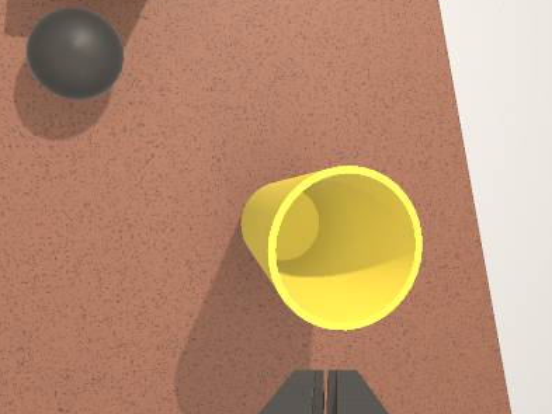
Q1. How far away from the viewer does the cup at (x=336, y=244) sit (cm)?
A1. 33.1 cm

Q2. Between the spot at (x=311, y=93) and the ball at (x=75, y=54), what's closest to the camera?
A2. the ball at (x=75, y=54)

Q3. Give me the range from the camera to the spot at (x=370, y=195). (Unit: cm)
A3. 28.2 cm

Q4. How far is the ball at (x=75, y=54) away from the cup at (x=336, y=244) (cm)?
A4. 15.6 cm

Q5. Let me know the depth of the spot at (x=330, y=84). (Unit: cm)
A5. 35.6 cm

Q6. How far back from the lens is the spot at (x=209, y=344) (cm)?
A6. 35.0 cm

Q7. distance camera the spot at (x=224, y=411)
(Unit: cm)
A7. 35.5 cm

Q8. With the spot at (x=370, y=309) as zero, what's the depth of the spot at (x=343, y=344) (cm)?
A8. 10.4 cm

